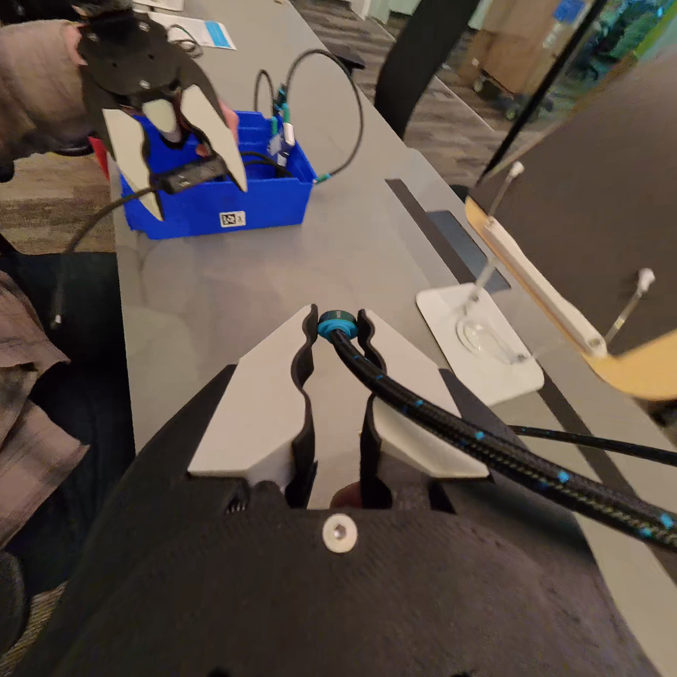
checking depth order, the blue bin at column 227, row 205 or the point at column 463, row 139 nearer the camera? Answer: blue bin at column 227, row 205
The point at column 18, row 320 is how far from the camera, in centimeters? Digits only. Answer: 35.3
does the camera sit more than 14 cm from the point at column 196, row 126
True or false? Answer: True.
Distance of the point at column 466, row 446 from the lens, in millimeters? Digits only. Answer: 66
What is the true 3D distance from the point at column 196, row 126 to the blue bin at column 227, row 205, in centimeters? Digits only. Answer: 19.2
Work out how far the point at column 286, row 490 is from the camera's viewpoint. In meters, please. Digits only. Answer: 0.330
